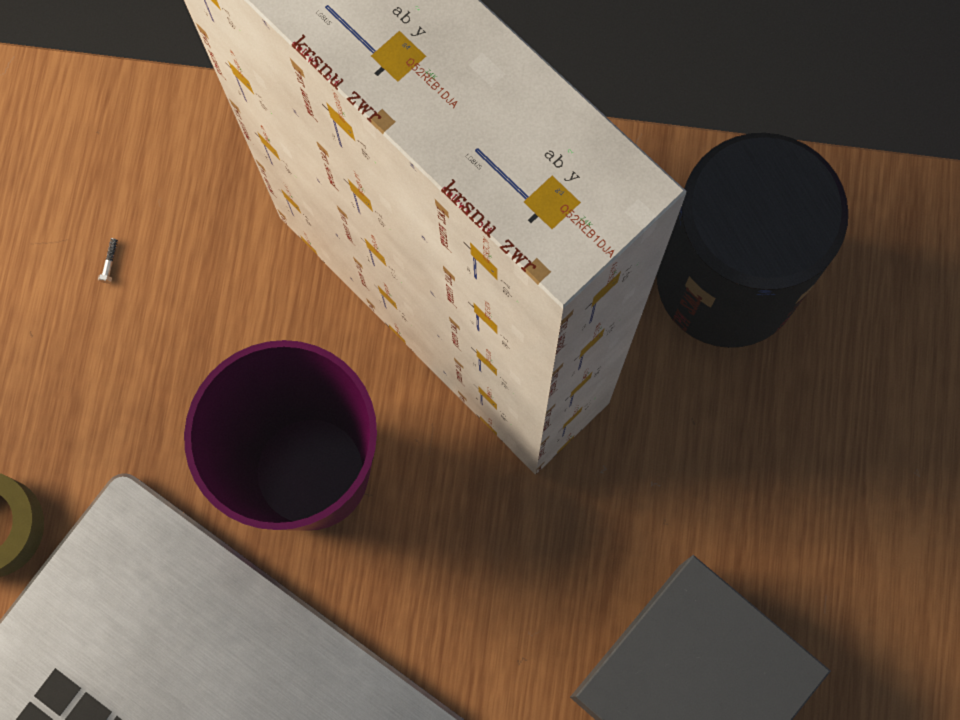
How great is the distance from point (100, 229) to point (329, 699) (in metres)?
0.27

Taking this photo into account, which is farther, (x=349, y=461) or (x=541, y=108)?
(x=349, y=461)

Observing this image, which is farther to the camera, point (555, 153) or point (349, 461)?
point (349, 461)

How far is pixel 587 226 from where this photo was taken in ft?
1.36

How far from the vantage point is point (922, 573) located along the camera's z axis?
68.6 cm

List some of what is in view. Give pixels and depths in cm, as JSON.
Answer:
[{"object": "box", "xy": [454, 194], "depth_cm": 41.8}, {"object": "bolt", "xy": [108, 262], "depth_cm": 72.5}]

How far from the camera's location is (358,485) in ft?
1.96

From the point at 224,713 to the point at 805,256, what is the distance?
34.3cm

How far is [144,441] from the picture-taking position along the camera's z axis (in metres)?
0.71

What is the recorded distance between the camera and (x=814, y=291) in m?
0.72

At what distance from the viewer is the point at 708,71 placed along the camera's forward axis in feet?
4.99

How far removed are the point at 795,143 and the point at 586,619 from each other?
248mm

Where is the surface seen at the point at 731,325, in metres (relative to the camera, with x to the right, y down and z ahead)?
(0.121, -0.017, 0.671)

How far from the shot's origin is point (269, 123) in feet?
1.83

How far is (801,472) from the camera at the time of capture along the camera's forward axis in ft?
2.29

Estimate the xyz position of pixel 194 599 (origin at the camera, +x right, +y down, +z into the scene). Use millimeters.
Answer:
(-138, 116, 675)

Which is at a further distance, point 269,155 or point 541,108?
point 269,155

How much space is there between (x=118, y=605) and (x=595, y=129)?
0.38 metres
